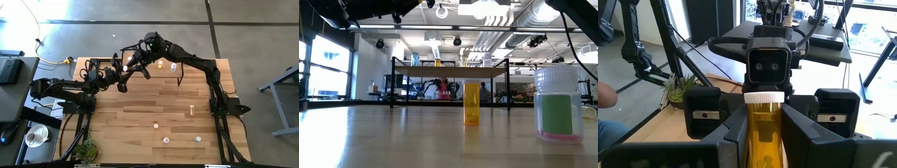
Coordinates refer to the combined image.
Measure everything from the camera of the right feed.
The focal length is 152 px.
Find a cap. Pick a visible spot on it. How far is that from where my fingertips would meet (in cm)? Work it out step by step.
Where the fingertips would meet: at (765, 109), depth ~ 10.9 cm
Cap: at (764, 97), depth ~ 9.5 cm
Ahead = object depth - fingertip depth = 9.5 - 10.9 = -1.4 cm
Right of the fingertips ~ -0.2 cm
Down from the fingertips ~ -1.0 cm
Total distance = sqrt(ahead**2 + right**2 + down**2) = sqrt((-1.4)**2 + (-0.2)**2 + (-1.0)**2) = 1.7 cm
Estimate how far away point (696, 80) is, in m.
0.592
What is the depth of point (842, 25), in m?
1.041
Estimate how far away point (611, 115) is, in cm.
161.5
